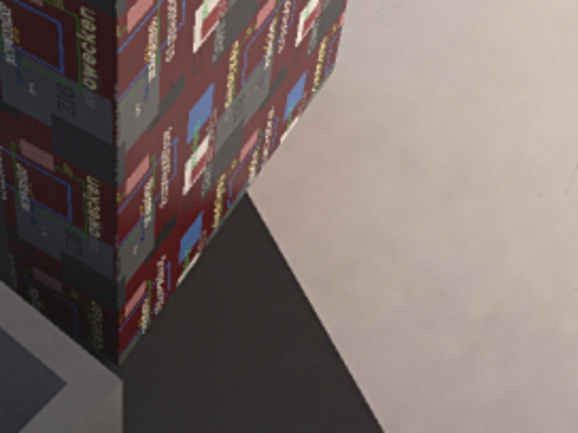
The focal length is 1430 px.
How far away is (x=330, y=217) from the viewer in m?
0.658

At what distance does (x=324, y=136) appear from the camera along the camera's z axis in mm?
682

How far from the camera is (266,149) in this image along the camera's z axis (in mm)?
655

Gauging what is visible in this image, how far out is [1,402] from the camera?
588 mm

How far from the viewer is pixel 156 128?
49.4cm

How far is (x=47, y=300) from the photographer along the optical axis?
1.942ft
